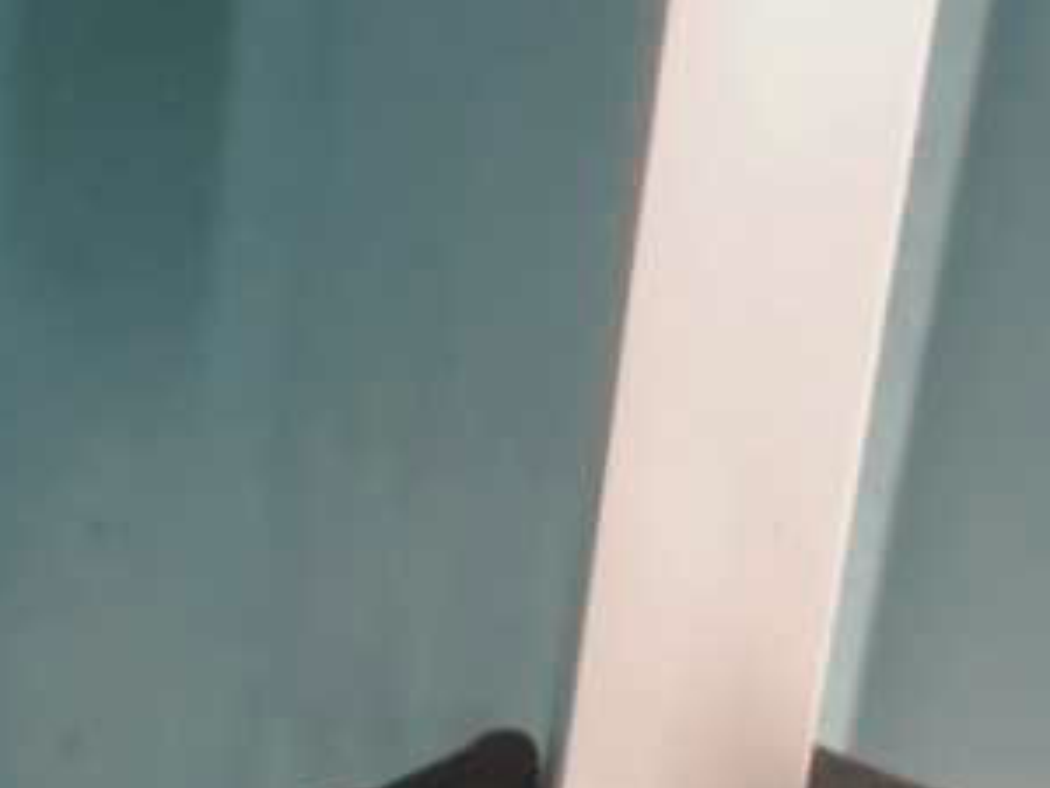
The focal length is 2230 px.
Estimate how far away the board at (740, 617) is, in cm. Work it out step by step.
Physical size ≈ 1.5 cm
Opposite edges: (586, 597), (829, 630)
Apparent size = √((829 - 586)² + (630 - 597)²) = 245 px
Depth = focal length × physical size / apparent size = 2230 × 1.5 / 245 = 13.7 cm
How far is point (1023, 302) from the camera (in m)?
0.368
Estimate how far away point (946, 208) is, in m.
0.363
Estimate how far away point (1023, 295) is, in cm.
36.7
